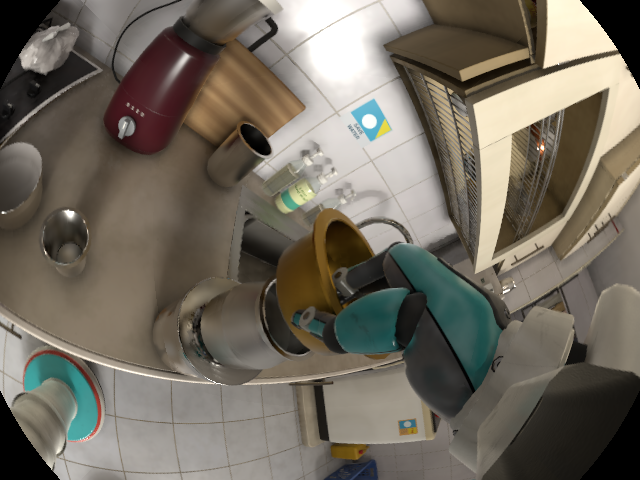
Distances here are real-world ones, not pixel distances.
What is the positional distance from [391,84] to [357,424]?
1.756 meters

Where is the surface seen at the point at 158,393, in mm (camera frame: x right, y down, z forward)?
(-769, 731, 614)

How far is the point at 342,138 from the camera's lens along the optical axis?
54.9 centimetres

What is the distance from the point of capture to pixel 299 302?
4.18 inches

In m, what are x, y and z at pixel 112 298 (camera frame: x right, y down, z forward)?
(-0.285, 0.080, 0.185)

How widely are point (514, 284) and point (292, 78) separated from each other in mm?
1224

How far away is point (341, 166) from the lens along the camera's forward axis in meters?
0.632

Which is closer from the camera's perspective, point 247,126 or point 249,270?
point 247,126

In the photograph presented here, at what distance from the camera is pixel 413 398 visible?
0.950 m

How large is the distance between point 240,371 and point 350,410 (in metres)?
1.427

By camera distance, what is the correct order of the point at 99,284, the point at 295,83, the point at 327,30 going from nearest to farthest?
1. the point at 99,284
2. the point at 327,30
3. the point at 295,83

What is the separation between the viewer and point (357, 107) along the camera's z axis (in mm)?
471

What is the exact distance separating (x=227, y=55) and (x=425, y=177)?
2.363ft

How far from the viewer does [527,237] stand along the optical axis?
21.84 inches

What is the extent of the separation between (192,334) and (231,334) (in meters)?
0.061

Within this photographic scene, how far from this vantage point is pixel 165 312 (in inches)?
8.23

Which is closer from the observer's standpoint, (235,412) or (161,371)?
(161,371)

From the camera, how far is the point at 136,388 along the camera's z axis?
537 millimetres

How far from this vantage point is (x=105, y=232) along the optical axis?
0.666 feet

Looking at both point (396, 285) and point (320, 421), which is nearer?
point (396, 285)

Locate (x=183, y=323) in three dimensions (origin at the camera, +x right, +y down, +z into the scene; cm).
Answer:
(-12.7, 7.8, 16.0)

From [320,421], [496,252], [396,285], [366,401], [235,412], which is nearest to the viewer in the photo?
[396,285]

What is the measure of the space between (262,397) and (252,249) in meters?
1.089
